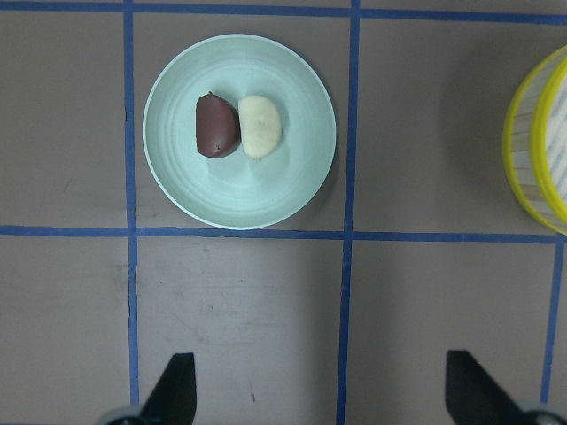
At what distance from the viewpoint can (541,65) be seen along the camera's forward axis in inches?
16.87

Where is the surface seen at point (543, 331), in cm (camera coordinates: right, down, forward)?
(29.9, 14.0, 47.6)

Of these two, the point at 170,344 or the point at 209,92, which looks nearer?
the point at 209,92

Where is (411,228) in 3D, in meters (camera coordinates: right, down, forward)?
(0.140, 0.019, 0.462)

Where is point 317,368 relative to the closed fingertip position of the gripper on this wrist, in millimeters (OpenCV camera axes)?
(24, 125, 319)

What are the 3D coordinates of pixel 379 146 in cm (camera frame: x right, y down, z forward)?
(10.2, -7.2, 45.2)

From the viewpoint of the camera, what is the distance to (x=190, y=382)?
0.458 ft

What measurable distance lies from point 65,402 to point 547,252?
1.924ft

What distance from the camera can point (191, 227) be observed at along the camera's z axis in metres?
0.459

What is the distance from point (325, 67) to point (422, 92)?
10.8cm

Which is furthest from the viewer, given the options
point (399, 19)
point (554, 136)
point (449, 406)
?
point (399, 19)

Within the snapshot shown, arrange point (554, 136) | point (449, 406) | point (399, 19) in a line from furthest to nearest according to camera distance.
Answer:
point (399, 19), point (554, 136), point (449, 406)

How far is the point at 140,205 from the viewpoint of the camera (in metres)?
0.457

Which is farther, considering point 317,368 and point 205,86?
point 317,368

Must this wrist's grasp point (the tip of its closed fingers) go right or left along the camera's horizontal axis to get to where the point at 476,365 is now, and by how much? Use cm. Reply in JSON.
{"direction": "right", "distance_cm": 4.9}

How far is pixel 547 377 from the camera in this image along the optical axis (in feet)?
1.584

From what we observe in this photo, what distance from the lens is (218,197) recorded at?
1.483 feet

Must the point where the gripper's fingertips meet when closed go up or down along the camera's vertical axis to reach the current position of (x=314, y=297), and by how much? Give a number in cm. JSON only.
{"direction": "down", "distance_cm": 3.9}

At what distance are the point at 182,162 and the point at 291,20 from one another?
0.627 feet

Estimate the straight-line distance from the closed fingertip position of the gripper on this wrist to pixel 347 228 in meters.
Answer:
0.309

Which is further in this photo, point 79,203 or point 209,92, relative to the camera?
point 79,203

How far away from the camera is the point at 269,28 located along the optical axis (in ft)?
1.435

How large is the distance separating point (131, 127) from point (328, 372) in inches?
14.05

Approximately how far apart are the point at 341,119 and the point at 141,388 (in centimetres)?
38.7

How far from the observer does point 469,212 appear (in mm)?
460

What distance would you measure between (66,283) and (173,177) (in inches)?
6.92

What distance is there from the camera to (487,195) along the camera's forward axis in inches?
18.02
